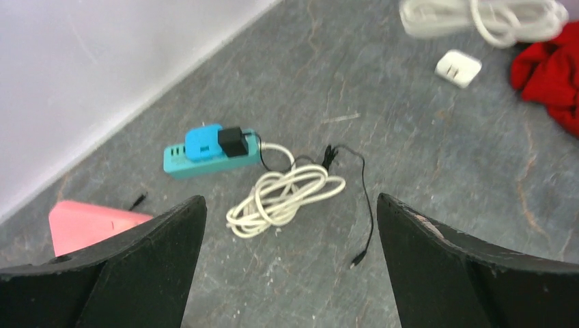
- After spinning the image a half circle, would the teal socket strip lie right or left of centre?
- Right
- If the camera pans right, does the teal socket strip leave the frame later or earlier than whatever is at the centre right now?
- Earlier
